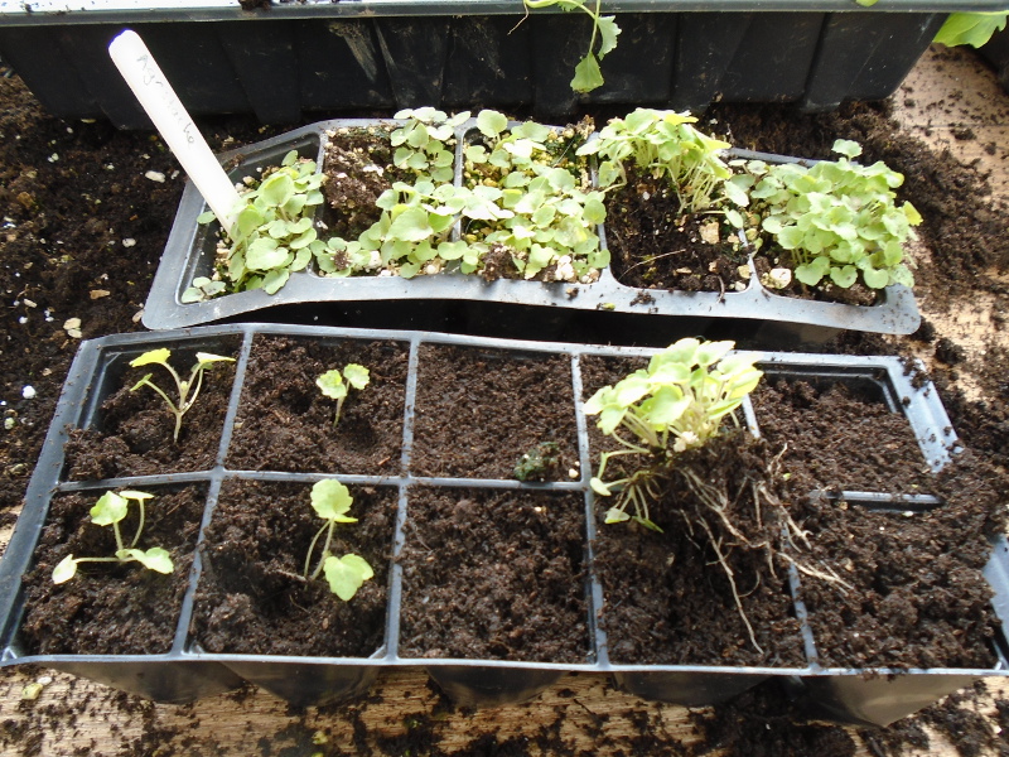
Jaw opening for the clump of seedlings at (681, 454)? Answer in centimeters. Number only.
5.2
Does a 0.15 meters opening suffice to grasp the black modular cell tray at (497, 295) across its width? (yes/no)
Yes
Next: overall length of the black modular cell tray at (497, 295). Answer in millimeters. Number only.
233
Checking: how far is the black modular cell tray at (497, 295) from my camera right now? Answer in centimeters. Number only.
28.1
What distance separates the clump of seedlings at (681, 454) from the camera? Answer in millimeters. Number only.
232
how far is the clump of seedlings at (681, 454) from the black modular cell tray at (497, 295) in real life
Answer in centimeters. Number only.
8.1
